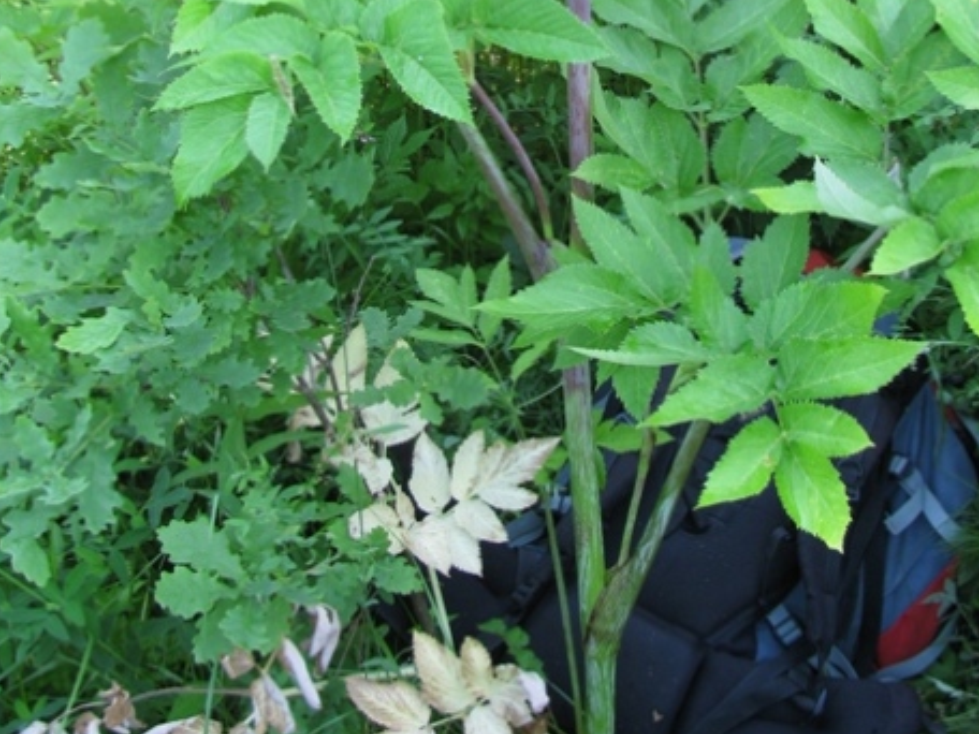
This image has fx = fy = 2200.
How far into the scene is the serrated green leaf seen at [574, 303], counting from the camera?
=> 140.9 centimetres
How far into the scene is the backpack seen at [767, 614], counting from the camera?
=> 176.2 centimetres
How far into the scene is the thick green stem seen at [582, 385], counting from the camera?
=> 157.4 centimetres
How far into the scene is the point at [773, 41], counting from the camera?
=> 154.6 centimetres
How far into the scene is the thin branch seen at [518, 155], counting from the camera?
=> 158.0 centimetres
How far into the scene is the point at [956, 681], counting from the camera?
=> 179.8 centimetres
